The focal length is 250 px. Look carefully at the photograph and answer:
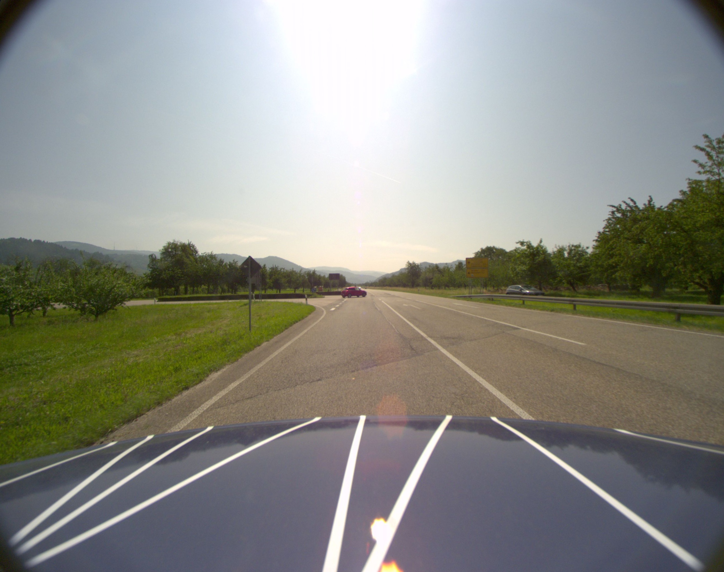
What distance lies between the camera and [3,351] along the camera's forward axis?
27.4 feet

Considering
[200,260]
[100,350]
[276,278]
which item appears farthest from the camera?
[200,260]

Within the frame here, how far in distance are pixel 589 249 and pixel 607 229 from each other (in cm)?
811

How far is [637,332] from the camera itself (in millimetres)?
8022

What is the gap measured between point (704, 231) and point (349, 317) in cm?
1953

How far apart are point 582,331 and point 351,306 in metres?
14.6

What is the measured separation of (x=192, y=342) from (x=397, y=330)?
7.47 meters

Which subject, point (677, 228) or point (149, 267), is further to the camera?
point (149, 267)

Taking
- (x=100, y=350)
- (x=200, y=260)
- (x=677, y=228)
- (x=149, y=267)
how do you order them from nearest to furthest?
(x=100, y=350), (x=677, y=228), (x=149, y=267), (x=200, y=260)

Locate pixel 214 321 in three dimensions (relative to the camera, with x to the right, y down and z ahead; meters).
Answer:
(-8.81, 1.92, 15.01)

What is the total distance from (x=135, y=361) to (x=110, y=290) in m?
13.0

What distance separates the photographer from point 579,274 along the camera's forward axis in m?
30.0

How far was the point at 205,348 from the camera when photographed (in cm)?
757

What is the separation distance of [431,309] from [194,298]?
1366 inches

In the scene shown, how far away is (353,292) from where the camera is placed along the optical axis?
1424 inches

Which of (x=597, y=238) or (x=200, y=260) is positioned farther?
(x=200, y=260)

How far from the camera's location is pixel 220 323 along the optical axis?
47.4ft

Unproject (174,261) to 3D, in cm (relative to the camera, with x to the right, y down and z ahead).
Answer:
(-4537, -667, 6121)

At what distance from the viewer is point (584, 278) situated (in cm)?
2985

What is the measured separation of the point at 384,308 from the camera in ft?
62.9

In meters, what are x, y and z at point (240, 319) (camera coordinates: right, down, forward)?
(-7.41, 1.85, 15.32)

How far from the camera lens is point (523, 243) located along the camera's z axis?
28.2 m

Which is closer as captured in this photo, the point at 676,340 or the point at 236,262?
the point at 676,340
